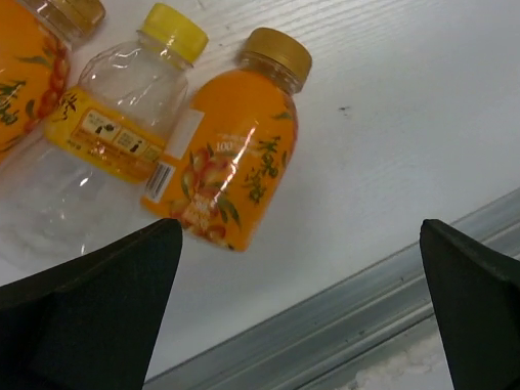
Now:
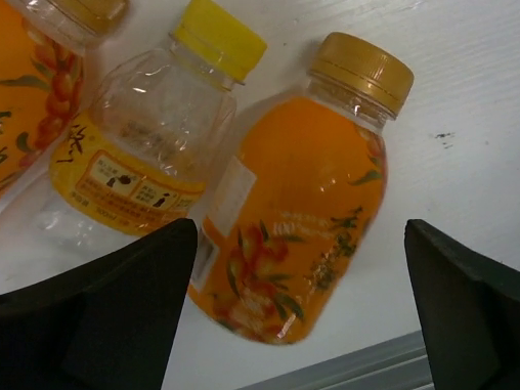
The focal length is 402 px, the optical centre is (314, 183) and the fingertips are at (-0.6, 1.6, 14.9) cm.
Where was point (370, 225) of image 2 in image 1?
[288, 159]
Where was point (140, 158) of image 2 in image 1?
[120, 112]
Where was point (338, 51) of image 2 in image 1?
[259, 38]
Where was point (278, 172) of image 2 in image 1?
[220, 110]
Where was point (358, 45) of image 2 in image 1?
[273, 33]
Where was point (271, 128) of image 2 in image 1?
[215, 87]
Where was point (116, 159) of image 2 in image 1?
[102, 112]
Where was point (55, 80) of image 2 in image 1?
[56, 62]
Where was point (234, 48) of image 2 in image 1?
[186, 37]
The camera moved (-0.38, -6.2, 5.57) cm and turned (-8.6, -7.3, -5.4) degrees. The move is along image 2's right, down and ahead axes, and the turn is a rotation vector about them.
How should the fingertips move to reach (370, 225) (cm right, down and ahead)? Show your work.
Match in image 1: (288, 159)
Lens distortion: small
Corrected for the turn = (288, 159) rotated by (8.6, 7.3, 5.4) degrees = (345, 97)
Shift in y = 97 - 225 = -128 px
Pixels from centre = 97 - 183 = -86 px
Depth = (focal length * move down - pixels from centre * move ahead) / shift = (402 * (-6.2) - (-86) * 5.57) / (-128) = (-2492.4 - (-479.02)) / (-128) = -2013.38 / (-128) = 15.7 cm
Right of the camera = (x - centre x) * depth / focal length = (370 - 314) * 15.7 / 402 = 2.2 cm
Down from the camera = (y - centre y) * depth / focal length = (225 - 183) * 15.7 / 402 = 1.6 cm
From the fingertips = (right, down, depth) - fingertips = (2.2, 1.6, 15.7) - (-0.6, 1.6, 14.9) = (2.8, 0.0, 0.8) cm
Between the fingers? maybe
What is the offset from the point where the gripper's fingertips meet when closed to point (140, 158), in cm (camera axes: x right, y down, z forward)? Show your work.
Match in image 1: (120, 112)
Lens distortion: small
Corrected for the turn = (120, 112) rotated by (8.6, 7.3, 5.4) degrees = (183, 37)
Shift in y = 37 - 158 = -121 px
Pixels from centre = 37 - 183 = -146 px
Depth = (focal length * move down - pixels from centre * move ahead) / shift = (402 * (-6.2) - (-146) * 5.57) / (-121) = (-2492.4 - (-813.22)) / (-121) = -1679.18 / (-121) = 13.9 cm
Right of the camera = (x - centre x) * depth / focal length = (140 - 314) * 13.9 / 402 = -6.0 cm
Down from the camera = (y - centre y) * depth / focal length = (158 - 183) * 13.9 / 402 = -0.9 cm
From the fingertips = (right, down, depth) - fingertips = (-6.0, -0.9, 13.9) - (-0.6, 1.6, 14.9) = (-5.4, -2.5, -1.0) cm
Between the fingers? no
